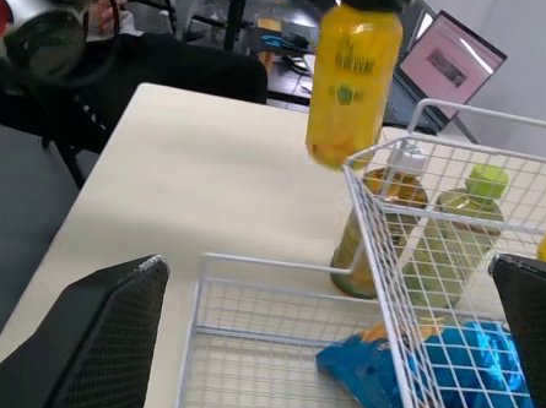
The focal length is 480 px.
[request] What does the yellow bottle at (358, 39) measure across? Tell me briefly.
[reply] It measures about 54 millimeters.
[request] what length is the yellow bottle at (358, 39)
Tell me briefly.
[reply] I make the yellow bottle at (358, 39) about 118 millimeters.
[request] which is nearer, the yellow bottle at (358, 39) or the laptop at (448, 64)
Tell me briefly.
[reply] That would be the yellow bottle.
